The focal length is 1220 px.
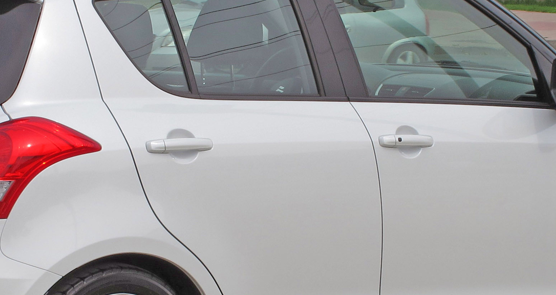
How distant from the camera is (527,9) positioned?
31.7m

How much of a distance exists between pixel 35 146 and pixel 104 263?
0.44 meters

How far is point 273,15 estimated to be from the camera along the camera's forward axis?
432cm

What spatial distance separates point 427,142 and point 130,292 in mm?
1230

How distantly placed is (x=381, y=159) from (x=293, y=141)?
362 millimetres

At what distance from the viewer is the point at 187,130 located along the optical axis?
12.9 ft

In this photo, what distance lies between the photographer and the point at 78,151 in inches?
145

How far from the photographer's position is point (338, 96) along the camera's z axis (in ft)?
14.2

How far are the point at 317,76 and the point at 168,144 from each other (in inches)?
27.7

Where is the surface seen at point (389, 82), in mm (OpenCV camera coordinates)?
(407, -238, 4497)

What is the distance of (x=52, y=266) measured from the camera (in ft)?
11.8

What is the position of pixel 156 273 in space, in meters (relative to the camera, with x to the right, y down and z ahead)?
(-0.40, 0.41, 3.97)

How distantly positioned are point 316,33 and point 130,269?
1119 millimetres

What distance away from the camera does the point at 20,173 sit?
358 cm

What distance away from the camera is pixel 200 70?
4105 mm

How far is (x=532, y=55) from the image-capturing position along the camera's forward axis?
4.84m

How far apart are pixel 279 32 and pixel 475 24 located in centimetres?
92

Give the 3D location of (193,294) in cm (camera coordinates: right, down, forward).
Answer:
(-28, 49, 404)
